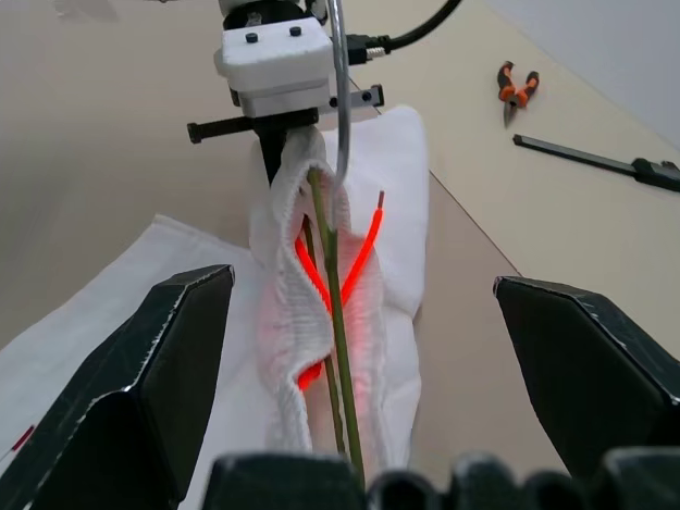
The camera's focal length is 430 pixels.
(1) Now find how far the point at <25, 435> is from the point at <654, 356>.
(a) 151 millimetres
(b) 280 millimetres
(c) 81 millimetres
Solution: (b)
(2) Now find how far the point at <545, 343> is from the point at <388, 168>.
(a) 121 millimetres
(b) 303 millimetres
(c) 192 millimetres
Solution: (b)
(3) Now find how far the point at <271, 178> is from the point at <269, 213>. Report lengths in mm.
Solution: 21 millimetres
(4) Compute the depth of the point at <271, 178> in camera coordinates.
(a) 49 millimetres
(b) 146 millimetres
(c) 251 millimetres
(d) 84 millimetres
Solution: (c)
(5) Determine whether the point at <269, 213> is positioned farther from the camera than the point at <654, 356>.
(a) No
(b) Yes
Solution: (b)
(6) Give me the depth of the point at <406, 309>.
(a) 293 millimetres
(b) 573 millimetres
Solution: (a)
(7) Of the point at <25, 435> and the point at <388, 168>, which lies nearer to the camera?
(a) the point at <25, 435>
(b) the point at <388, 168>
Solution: (a)
